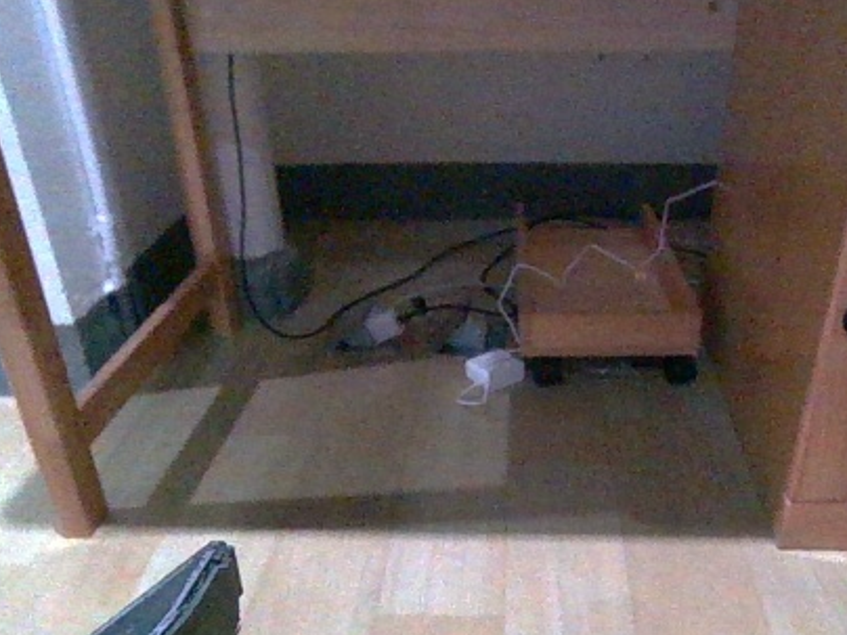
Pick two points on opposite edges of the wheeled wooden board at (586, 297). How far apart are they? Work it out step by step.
Actual size ≈ 25.8 cm
Endpoints: (518, 298), (694, 296)
Apparent size = √((694 - 518)² + (298 - 296)²) = 176 px
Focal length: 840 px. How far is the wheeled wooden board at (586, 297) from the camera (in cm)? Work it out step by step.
Depth = focal length × actual size / apparent size = 840 × 25.8 / 176 = 123.1 cm
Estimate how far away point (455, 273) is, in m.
1.552
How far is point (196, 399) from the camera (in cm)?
117.1
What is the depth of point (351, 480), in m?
1.014
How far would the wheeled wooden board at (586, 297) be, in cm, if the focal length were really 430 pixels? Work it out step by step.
Depth = focal length × actual size / apparent size = 430 × 25.8 / 176 = 63.0 cm
